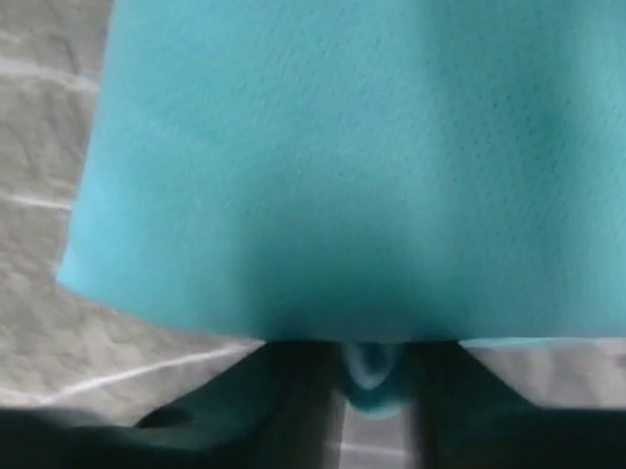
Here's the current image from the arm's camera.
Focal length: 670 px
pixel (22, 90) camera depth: 14 centimeters
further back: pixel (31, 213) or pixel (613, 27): pixel (31, 213)
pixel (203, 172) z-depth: 11 centimeters
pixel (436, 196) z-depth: 10 centimeters
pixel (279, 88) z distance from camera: 10 centimeters
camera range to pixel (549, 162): 10 centimeters
